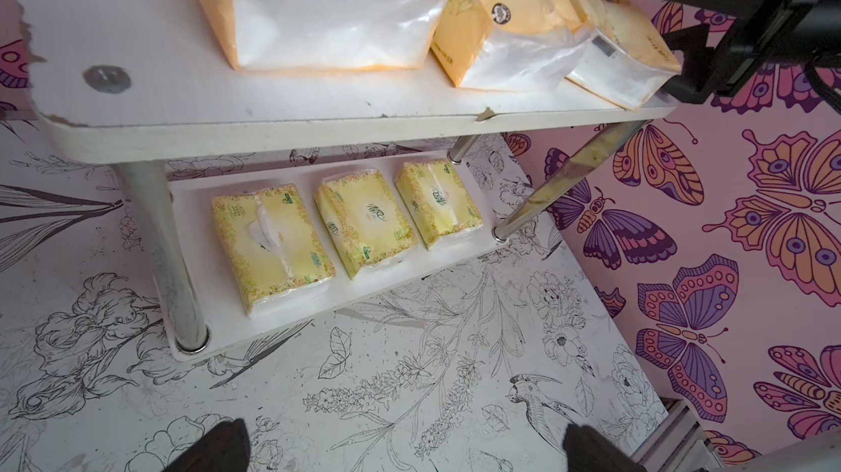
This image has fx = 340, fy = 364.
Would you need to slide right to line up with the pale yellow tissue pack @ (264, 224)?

No.

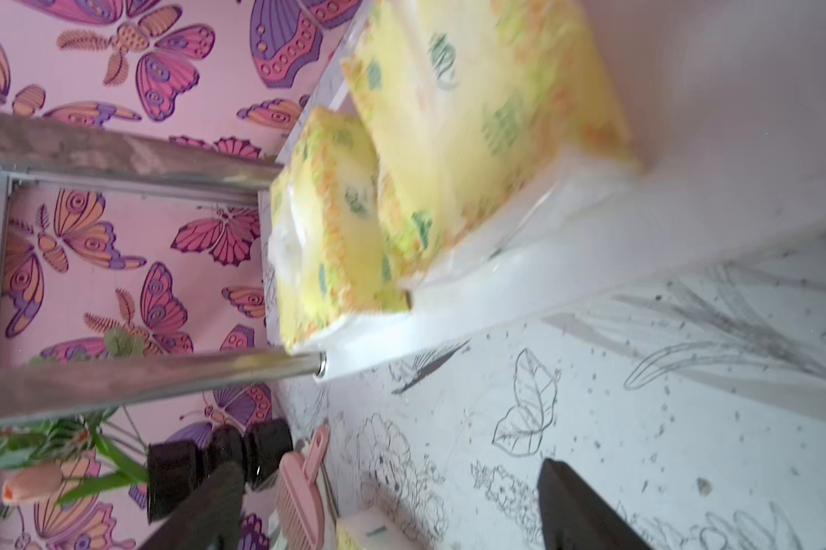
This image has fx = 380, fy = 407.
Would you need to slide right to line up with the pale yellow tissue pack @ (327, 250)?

No.

